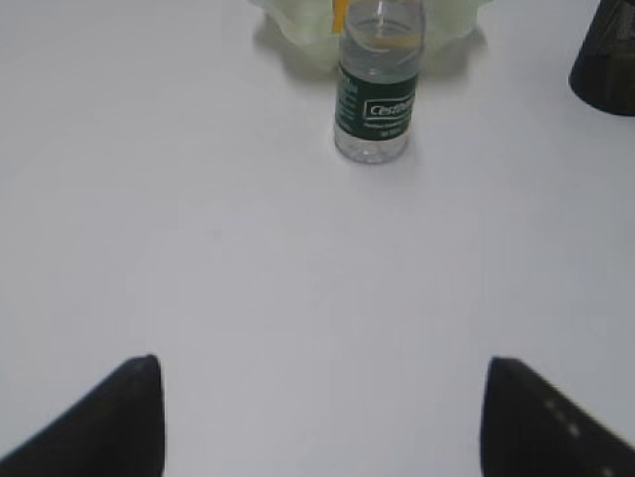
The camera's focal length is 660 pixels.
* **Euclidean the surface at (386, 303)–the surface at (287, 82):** 0.240m
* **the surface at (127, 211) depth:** 0.458m
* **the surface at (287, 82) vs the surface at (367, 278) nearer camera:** The surface at (367, 278)
